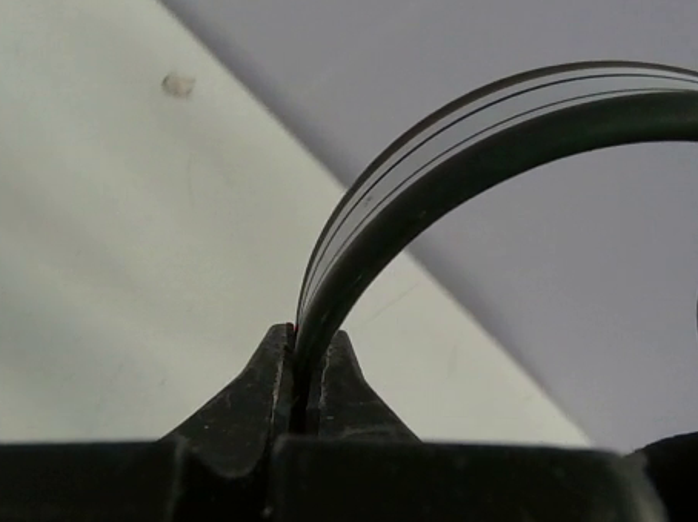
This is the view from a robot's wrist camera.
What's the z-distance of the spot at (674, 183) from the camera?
44.8 cm
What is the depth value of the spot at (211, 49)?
51.4 cm
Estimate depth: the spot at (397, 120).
51.8 cm
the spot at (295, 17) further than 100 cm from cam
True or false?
false
